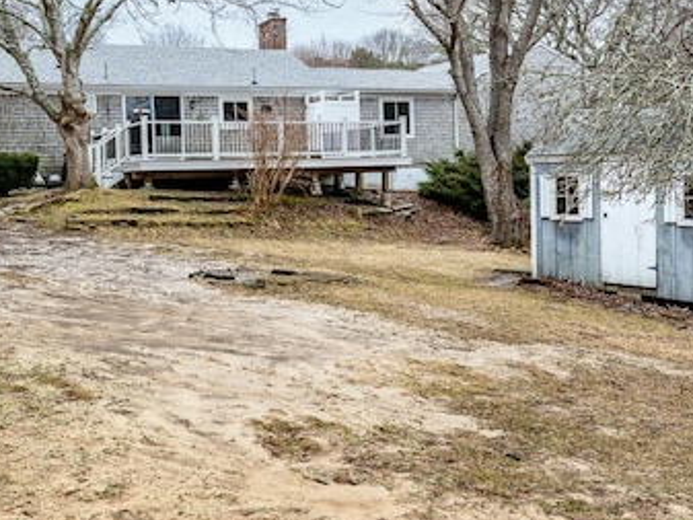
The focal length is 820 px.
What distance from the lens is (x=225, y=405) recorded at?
13.8 feet

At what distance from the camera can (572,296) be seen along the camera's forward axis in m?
10.4

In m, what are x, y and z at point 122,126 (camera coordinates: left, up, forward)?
(4.63, 2.76, 16.62)

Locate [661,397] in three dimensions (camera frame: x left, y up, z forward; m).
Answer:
(-2.08, -0.90, 5.63)

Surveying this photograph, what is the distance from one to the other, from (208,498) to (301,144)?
1356 centimetres

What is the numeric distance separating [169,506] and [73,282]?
18.2 feet

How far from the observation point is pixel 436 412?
15.3 feet

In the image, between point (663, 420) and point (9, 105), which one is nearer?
point (663, 420)

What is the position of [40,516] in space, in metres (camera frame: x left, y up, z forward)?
(0.97, -0.81, 2.64)

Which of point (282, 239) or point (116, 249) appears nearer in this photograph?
point (116, 249)

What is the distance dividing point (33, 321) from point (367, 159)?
1293 cm

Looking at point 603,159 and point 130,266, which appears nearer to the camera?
point 603,159

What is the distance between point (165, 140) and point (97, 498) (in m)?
14.8

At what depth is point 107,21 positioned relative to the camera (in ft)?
52.0

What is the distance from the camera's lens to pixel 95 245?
11.5 metres

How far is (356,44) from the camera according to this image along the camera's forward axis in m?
48.4

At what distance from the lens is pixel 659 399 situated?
5564 mm

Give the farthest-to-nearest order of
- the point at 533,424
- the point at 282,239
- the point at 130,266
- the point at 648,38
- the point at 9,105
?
1. the point at 9,105
2. the point at 282,239
3. the point at 130,266
4. the point at 648,38
5. the point at 533,424

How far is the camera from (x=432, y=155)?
79.7ft

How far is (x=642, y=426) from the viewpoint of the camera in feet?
15.8

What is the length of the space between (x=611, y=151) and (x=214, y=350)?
3171 mm

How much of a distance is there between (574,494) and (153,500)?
1.76 metres

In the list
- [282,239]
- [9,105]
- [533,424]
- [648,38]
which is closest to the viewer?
[533,424]
